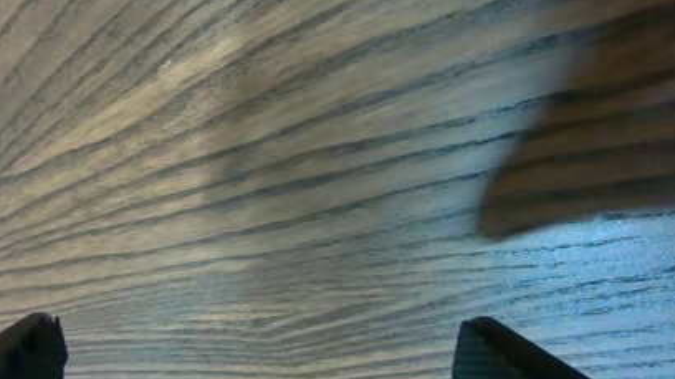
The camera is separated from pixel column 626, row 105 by 3.5 in.
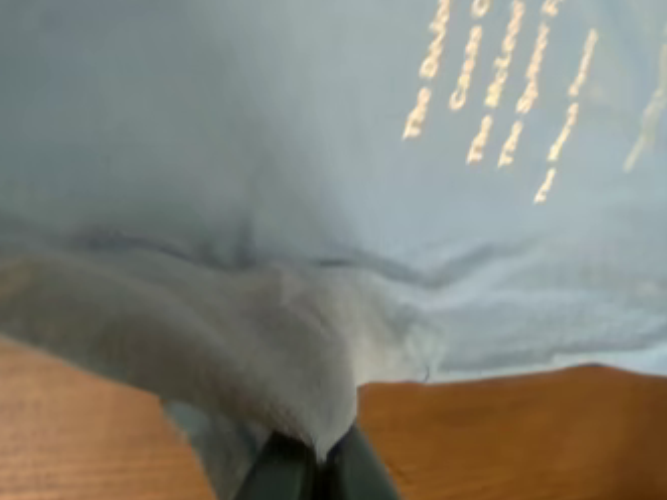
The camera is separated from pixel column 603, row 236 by 13.9 in.
